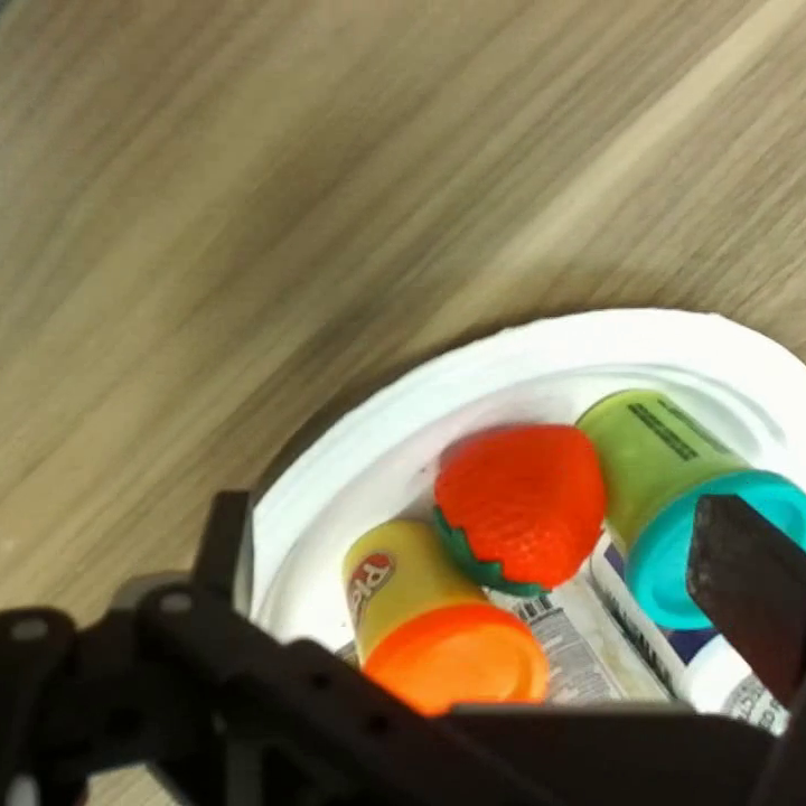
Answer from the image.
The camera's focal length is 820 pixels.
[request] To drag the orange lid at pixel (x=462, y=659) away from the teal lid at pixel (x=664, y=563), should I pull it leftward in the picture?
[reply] yes
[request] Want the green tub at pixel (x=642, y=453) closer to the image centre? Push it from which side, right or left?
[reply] right
